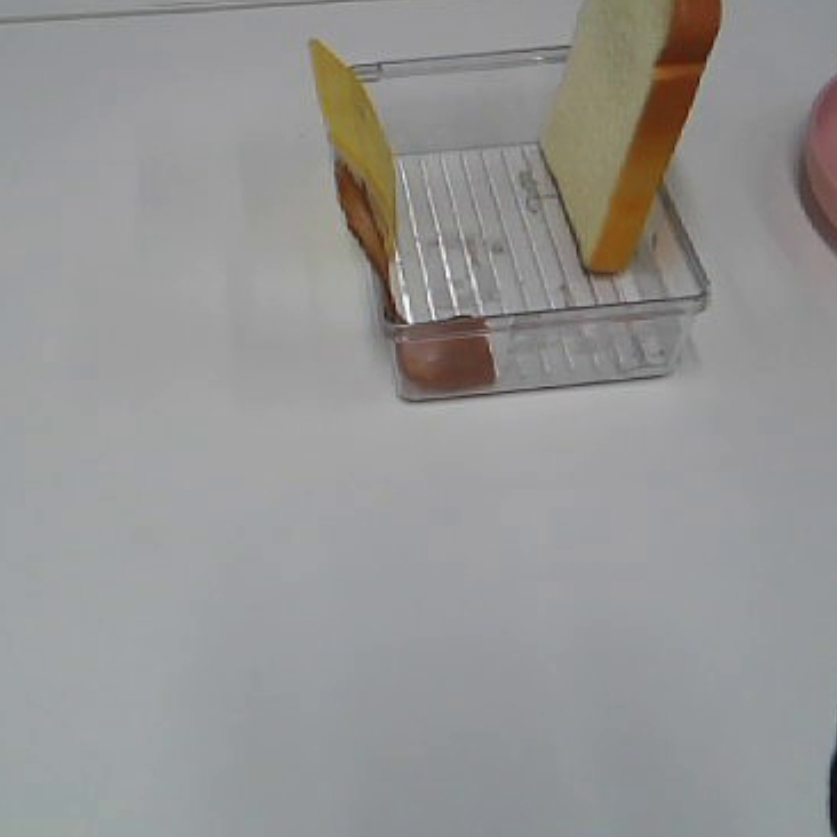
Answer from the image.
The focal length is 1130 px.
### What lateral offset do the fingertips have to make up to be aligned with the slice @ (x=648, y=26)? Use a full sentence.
Taken left-right from the claw, the slice @ (x=648, y=26) is located 0.113 metres right.

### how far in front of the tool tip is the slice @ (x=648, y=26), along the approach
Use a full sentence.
To be level with the slice @ (x=648, y=26), the gripper must still advance 0.392 metres.

